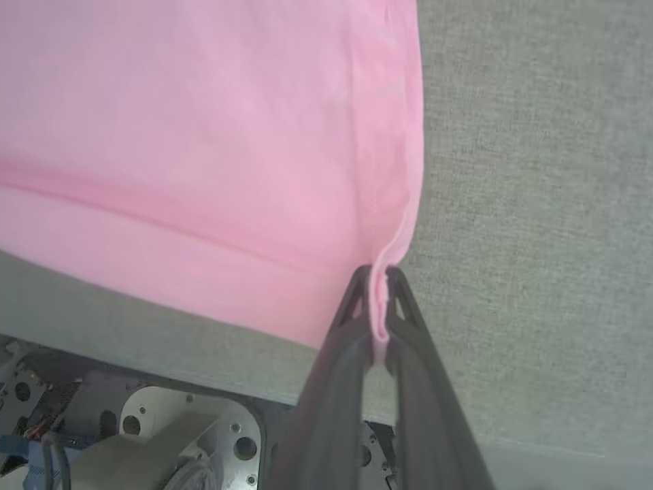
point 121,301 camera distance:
165 millimetres.
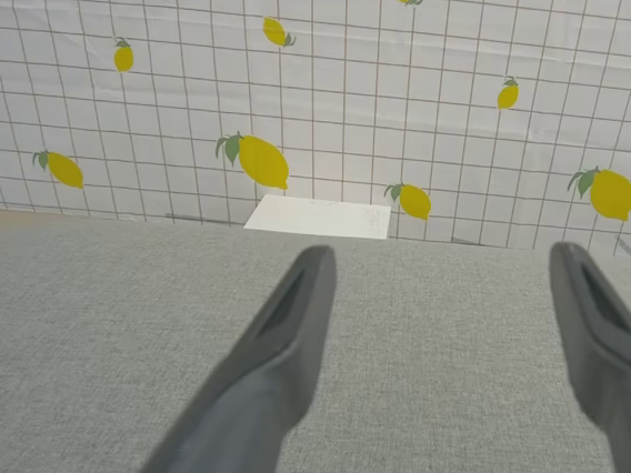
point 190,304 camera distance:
339 millimetres.
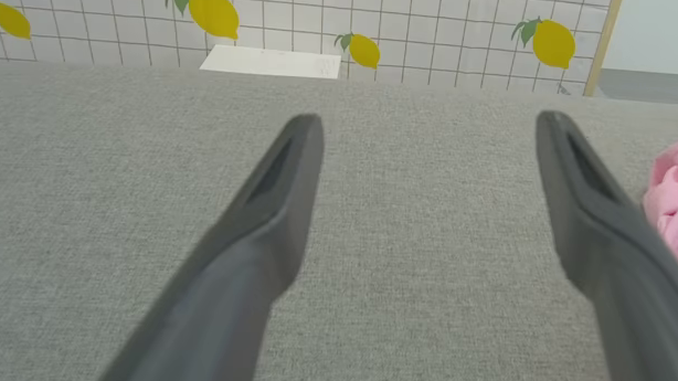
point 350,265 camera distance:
266 millimetres.
